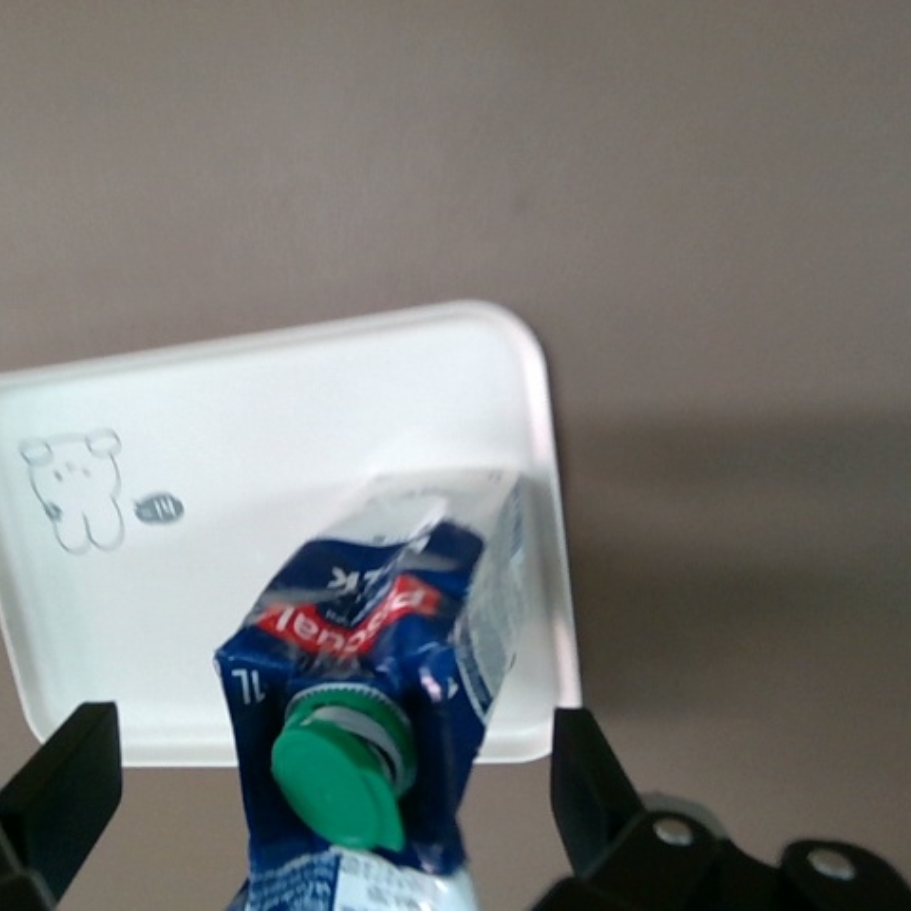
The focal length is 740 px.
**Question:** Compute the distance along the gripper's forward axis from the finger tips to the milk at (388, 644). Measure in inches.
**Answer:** 0.8

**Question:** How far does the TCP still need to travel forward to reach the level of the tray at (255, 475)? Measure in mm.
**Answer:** 201

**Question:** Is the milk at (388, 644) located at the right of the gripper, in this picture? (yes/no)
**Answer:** Yes.

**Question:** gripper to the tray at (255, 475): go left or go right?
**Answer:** left

